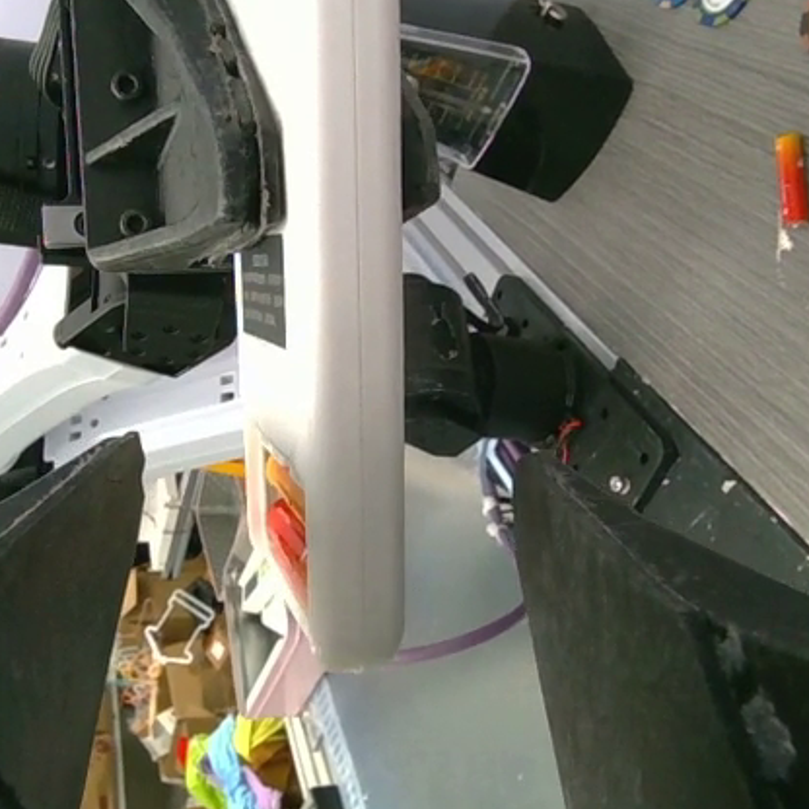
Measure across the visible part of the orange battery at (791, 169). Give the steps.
Actual size: about 4.2 cm
Opposite edges: (788, 135), (796, 226)
Apparent size = sqrt((796 - 788)^2 + (226 - 135)^2) = 91 px
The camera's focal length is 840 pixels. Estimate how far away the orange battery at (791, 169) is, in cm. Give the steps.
Depth = focal length * actual size / apparent size = 840 * 4.2 / 91 = 38.8 cm
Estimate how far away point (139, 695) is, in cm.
381.1
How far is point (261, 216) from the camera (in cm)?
12.4
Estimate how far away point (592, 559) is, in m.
0.098
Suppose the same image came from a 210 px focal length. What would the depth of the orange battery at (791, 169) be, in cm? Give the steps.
Depth = focal length * actual size / apparent size = 210 * 4.2 / 91 = 9.7 cm
